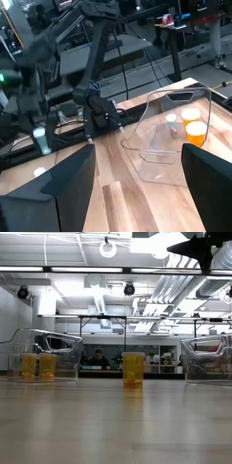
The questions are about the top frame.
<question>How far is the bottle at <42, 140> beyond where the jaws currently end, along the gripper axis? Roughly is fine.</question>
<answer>Around 13 inches</answer>
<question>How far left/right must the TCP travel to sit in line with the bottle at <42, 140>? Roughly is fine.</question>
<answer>Left: 8 inches</answer>
